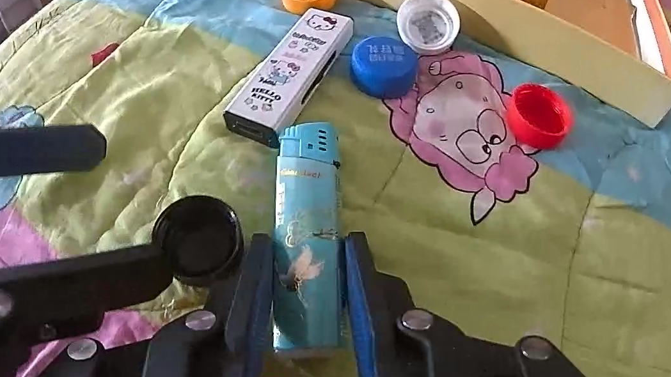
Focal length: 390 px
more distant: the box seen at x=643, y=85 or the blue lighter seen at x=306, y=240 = the box
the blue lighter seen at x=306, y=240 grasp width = 0.02 m
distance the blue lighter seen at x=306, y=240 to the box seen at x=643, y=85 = 0.18 m
